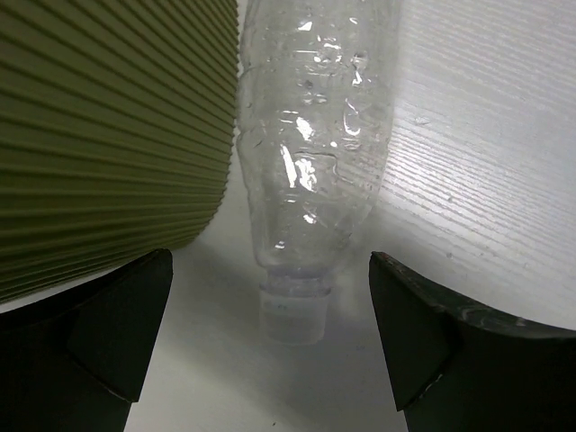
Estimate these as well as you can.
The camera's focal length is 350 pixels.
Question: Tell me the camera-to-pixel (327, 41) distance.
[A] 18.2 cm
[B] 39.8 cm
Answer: [A] 18.2 cm

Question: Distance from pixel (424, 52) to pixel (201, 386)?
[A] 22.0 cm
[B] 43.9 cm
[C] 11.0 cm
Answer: [A] 22.0 cm

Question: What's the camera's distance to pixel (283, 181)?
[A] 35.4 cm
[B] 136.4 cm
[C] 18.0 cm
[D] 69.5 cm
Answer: [C] 18.0 cm

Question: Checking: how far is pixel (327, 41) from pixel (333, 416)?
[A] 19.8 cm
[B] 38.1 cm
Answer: [A] 19.8 cm

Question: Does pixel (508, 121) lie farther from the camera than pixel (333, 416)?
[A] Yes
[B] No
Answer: [B] No

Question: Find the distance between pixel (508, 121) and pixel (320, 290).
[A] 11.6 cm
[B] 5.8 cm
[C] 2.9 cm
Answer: [A] 11.6 cm

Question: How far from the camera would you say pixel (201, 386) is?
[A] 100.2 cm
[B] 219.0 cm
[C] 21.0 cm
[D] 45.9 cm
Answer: [C] 21.0 cm

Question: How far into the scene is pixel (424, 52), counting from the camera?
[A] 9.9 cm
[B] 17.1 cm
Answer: [B] 17.1 cm

